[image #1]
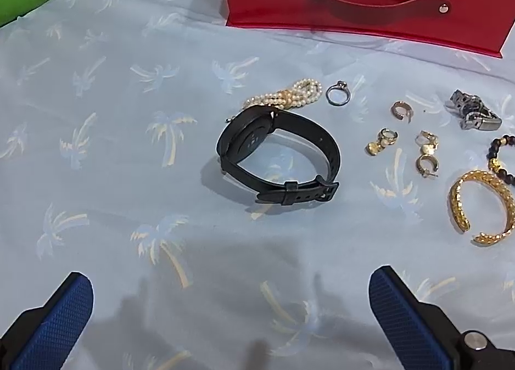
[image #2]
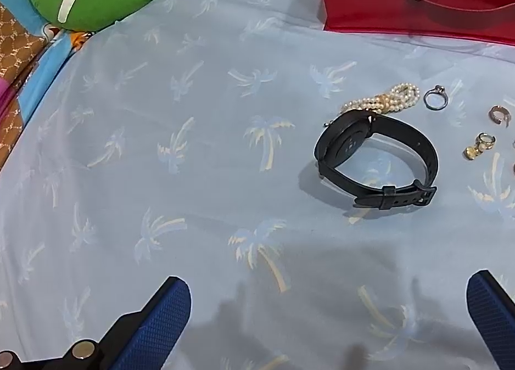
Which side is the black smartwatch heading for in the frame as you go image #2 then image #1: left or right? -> left
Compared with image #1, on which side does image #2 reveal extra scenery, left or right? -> left
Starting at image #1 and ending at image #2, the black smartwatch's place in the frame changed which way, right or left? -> right
